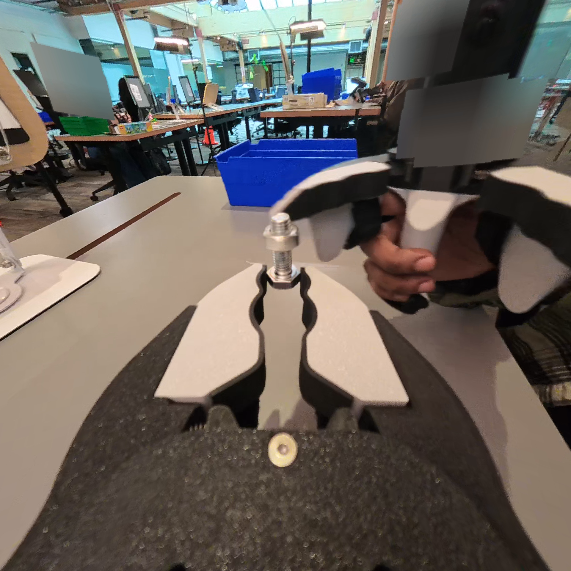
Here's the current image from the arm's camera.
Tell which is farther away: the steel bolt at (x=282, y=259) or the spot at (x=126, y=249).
The spot at (x=126, y=249).
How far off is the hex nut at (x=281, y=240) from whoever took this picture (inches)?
About 4.4 inches.
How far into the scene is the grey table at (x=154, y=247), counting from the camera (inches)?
About 16.1 inches.
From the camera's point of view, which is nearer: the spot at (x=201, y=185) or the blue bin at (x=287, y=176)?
The blue bin at (x=287, y=176).
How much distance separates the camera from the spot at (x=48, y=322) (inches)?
About 11.0 inches.
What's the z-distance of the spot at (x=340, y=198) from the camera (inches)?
About 5.4 inches.
